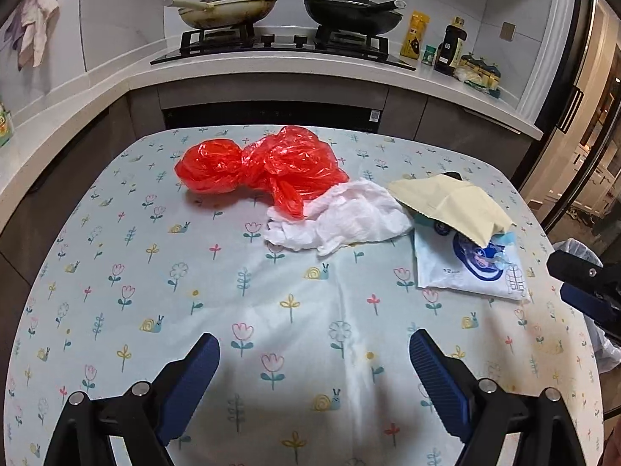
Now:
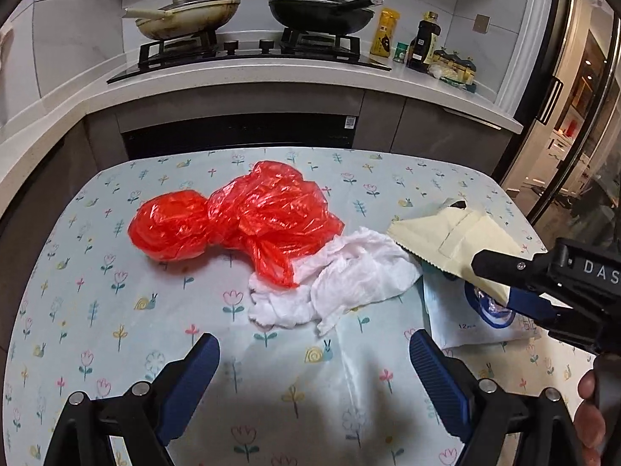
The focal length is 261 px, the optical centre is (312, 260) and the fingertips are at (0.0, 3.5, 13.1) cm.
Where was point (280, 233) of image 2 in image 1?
[296, 176]
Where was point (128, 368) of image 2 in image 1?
[154, 276]
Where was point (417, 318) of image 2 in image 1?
[407, 260]
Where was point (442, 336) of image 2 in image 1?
[428, 277]
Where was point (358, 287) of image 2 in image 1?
[354, 222]
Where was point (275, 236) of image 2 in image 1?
[292, 179]
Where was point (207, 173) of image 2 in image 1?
[241, 140]
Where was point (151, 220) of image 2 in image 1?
[198, 154]
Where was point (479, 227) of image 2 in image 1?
[467, 190]
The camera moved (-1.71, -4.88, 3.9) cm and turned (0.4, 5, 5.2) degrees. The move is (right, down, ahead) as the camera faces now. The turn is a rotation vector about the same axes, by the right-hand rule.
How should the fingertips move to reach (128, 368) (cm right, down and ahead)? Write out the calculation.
In image 1: (154, 276)
Lens distortion: too large to triangulate
Depth ≈ 13.7 cm
Right of the camera ≈ -12.9 cm
Down from the camera ≈ 7.6 cm
Offset = (right, down, depth) - fingertips = (-12.9, 7.6, 13.7) - (0.0, 3.5, 13.1) = (-12.9, 4.1, 0.6) cm
Between the fingers? no
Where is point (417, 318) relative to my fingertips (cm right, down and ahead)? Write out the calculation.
In image 1: (407, 260)
Lens distortion: small
With the camera's turn undone = (407, 260) rotated by (-0.4, -5, -5.2) degrees = (382, 254)
Disparity in y = 254 - 318 = -64 px
Pixels from centre = 254 - 260 = -6 px
Depth = (focal length * move down - pixels from centre * move ahead) / disparity = (261 * (-4.88) - (-6) * 3.9) / (-64) = (-1273.68 - (-23.4)) / (-64) = -1250.28 / (-64) = 19.5 cm
Right of the camera ≈ 8.5 cm
Down from the camera ≈ 4.7 cm
Offset = (right, down, depth) - fingertips = (8.5, 4.7, 19.5) - (0.0, 3.5, 13.1) = (8.5, 1.2, 6.4) cm
Between the fingers? no
